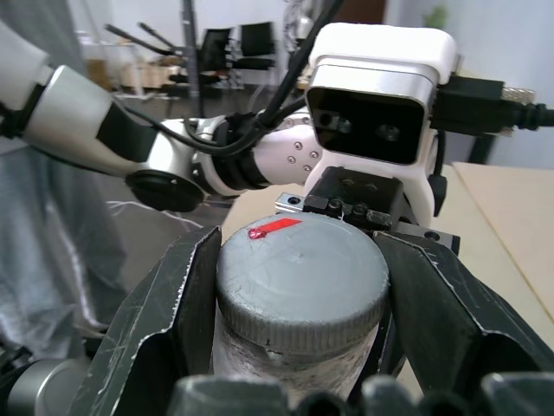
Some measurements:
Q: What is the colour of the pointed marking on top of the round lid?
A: Red
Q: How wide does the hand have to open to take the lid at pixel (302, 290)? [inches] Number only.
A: 1.6
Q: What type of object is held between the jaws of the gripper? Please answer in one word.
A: Container
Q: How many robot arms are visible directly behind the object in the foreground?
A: One robot arm
